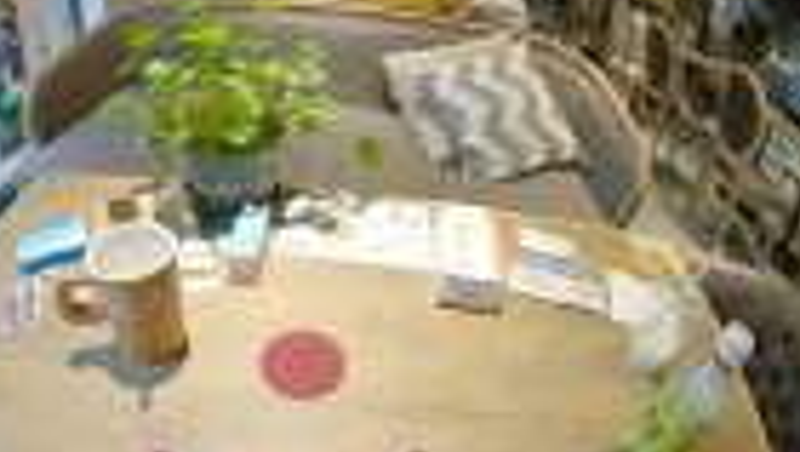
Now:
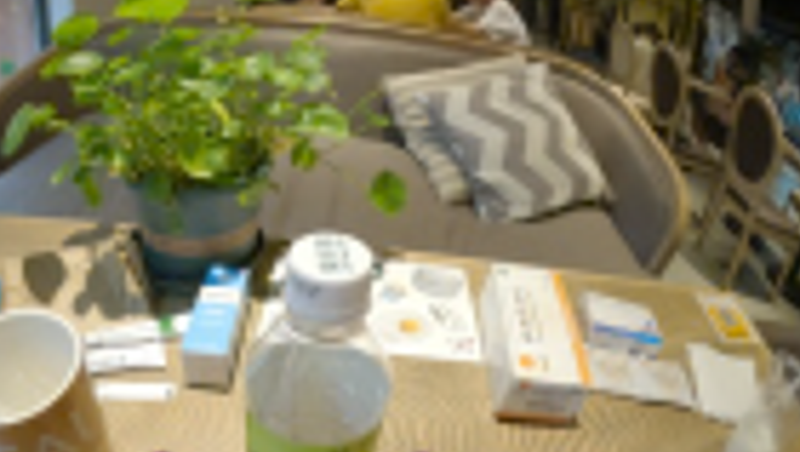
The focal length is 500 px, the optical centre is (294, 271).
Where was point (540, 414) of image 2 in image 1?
[468, 302]
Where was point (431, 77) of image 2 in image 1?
[425, 54]
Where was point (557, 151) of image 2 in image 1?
[533, 120]
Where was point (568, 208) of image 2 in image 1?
[543, 169]
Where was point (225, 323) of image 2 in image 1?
[254, 241]
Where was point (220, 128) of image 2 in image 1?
[249, 110]
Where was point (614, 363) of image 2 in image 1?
[538, 277]
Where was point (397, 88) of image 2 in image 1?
[394, 65]
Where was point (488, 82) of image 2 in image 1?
[473, 61]
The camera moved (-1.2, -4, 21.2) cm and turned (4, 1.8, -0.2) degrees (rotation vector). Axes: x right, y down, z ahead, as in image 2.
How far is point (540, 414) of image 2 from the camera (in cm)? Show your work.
In image 1: (468, 302)
Lens distortion: too large to triangulate
Estimated depth ≈ 36.8 cm
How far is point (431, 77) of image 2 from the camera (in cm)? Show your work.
In image 1: (425, 54)
Lens distortion: too large to triangulate
Estimated depth ≈ 124.0 cm
